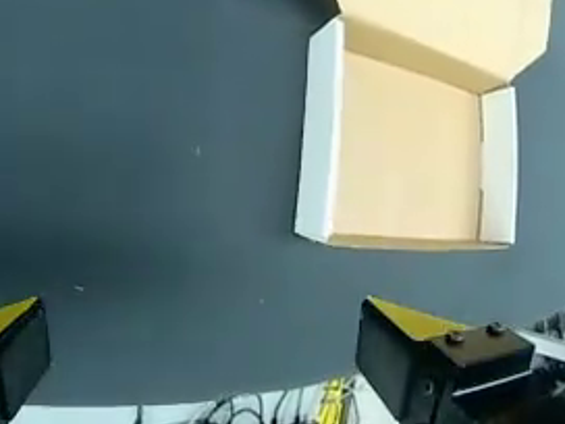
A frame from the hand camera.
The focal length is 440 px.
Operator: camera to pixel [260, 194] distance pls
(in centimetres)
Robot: 29.3
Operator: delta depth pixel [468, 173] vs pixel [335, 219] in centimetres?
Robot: 6.1
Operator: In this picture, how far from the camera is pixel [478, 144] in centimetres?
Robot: 38.6
